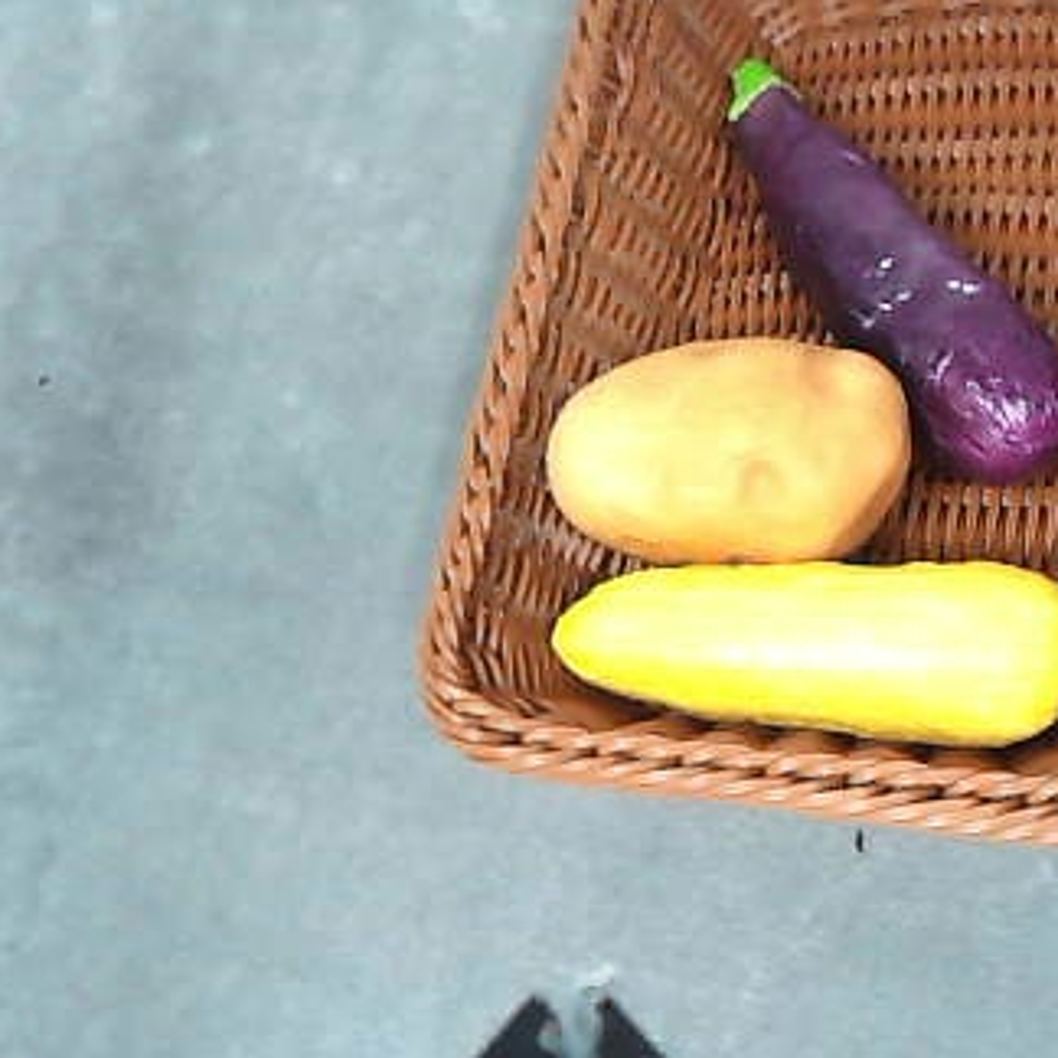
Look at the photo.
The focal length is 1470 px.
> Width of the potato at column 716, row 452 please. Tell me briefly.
About 5.4 cm across.
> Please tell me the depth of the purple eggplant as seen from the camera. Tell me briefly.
37.2 cm.
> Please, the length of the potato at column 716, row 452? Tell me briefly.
Roughly 9.0 cm at its longest.
